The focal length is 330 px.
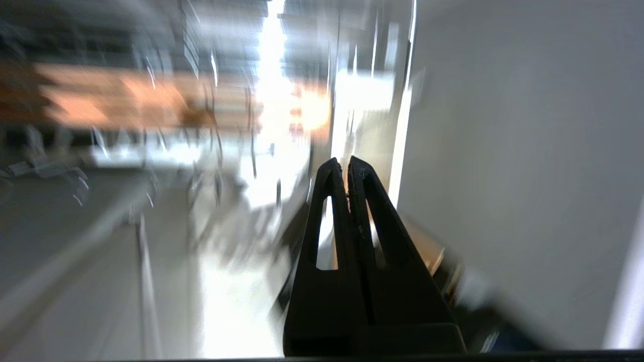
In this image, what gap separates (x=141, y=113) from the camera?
0.325 metres

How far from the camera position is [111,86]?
0.314 metres

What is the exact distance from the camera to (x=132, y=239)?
46.7 cm

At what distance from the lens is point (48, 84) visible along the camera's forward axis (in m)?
0.307

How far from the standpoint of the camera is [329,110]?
1.168 feet

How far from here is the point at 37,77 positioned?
1.004 feet
